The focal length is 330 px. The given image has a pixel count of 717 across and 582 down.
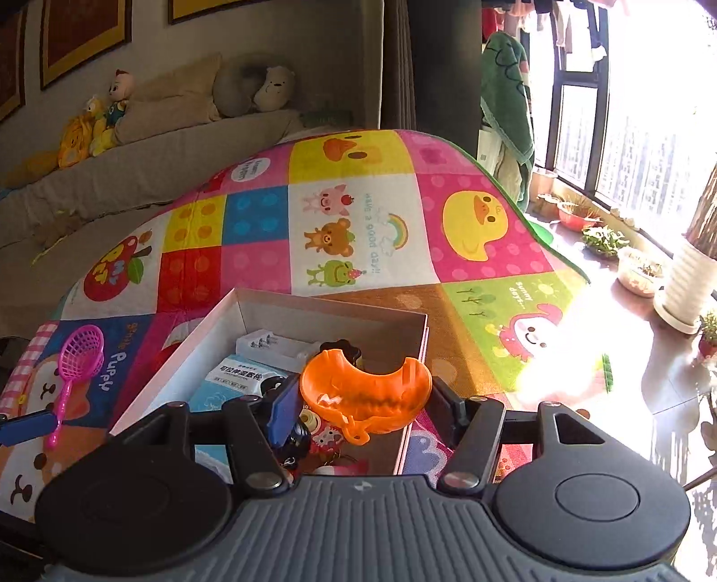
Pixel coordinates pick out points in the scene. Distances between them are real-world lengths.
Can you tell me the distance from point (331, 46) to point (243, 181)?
95.6 cm

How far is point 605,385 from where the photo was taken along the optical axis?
299mm

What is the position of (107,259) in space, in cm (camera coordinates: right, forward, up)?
(-43.1, 44.0, 7.2)

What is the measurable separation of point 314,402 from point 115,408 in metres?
0.30

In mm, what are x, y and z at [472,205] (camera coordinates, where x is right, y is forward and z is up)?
(178, 508, 157)

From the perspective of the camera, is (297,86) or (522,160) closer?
(297,86)

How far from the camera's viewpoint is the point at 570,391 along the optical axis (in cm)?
29.7

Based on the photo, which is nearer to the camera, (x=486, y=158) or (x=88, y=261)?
(x=88, y=261)

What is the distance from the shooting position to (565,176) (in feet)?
8.14

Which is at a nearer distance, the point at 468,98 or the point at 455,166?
the point at 455,166

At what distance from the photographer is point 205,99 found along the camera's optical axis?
38.95 inches

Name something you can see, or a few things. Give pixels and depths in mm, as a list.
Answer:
- orange shell [365,392]: 124 mm

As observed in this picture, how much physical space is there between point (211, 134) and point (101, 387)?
1.03 meters

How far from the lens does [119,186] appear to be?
3.424 ft

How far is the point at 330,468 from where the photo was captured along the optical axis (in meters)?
0.22

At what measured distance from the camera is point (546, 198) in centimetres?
219.4

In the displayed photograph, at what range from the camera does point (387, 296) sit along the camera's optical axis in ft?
1.42

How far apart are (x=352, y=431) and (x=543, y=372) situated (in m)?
0.29
